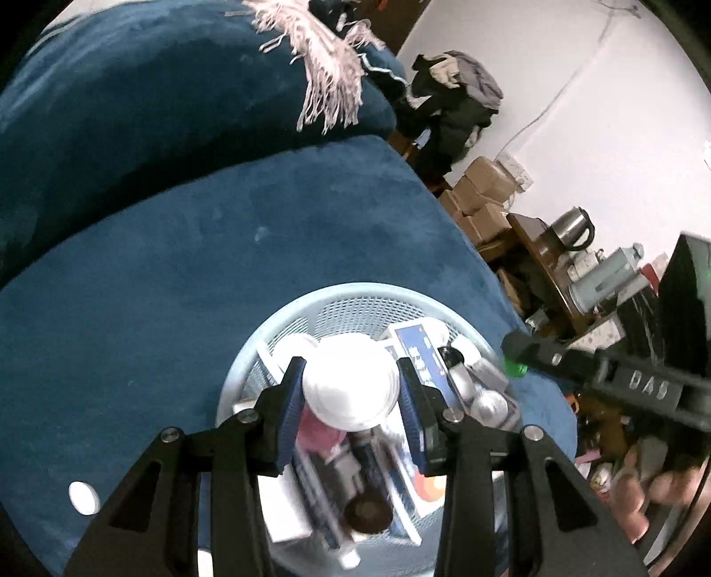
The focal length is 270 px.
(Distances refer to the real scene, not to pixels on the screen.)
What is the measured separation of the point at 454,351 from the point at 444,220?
0.365m

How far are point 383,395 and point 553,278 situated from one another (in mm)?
1049

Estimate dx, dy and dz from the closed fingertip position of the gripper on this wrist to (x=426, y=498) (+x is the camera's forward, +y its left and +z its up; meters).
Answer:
(0.007, -0.049, -0.102)

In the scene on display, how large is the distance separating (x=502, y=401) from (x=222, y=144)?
46.6 cm

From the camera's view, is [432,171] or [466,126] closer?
[466,126]

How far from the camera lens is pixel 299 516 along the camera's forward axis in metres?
0.116

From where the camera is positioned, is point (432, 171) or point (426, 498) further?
point (432, 171)

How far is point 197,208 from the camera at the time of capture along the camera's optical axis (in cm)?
31.9

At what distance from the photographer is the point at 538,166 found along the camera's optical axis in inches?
45.39

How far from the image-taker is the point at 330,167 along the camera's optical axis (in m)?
0.468

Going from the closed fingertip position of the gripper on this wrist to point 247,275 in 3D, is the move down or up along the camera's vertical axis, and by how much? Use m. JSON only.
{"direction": "up", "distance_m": 0.055}

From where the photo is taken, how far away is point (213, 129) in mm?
291

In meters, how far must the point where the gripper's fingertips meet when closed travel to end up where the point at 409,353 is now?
0.086

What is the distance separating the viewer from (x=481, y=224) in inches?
50.38

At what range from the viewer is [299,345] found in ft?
0.626

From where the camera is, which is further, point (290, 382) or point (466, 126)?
point (466, 126)

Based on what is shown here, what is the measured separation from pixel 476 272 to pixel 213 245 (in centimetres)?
42.8

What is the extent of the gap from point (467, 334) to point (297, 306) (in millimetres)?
168

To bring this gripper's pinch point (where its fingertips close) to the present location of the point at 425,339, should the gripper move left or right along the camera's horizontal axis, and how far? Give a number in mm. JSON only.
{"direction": "right", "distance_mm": 61}

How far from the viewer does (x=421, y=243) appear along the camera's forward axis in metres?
0.442

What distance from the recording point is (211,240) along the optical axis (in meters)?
0.303

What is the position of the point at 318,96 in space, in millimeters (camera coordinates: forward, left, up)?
(379, 61, 345)

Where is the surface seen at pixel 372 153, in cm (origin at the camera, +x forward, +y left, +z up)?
(55.6, -4.3, 31.9)

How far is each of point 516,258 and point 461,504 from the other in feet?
4.473

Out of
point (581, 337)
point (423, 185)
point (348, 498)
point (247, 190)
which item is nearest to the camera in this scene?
point (348, 498)

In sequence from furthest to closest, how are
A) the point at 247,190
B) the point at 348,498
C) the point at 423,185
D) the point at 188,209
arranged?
1. the point at 423,185
2. the point at 247,190
3. the point at 188,209
4. the point at 348,498

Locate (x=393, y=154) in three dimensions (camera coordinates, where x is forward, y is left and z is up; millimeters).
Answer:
(596, -99, 341)
